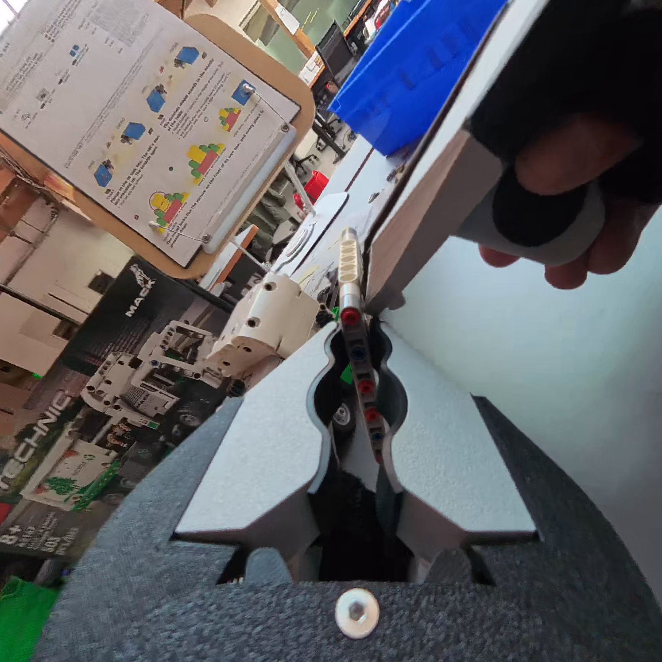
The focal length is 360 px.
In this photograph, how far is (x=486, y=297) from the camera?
21.6 centimetres

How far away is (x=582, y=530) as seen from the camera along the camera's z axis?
0.057m

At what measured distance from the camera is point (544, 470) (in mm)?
69

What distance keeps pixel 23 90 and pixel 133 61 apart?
0.175m

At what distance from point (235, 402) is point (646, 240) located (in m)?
0.190

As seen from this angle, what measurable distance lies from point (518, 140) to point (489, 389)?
12.4 cm

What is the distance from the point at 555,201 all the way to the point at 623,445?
0.295ft

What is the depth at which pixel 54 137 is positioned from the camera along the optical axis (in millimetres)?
594

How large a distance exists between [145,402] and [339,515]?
391mm

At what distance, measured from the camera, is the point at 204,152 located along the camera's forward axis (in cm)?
56.2

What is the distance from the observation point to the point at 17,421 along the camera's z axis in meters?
0.416

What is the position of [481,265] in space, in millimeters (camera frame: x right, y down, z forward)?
(104, -42, 238)

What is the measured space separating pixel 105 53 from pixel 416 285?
2.022 feet

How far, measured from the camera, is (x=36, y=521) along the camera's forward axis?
415mm

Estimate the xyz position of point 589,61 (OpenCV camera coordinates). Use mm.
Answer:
(56, -57, 78)

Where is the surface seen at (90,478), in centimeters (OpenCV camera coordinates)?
(-28.4, 18.2, 44.1)

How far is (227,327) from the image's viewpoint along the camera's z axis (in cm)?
26.6

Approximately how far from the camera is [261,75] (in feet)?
1.844
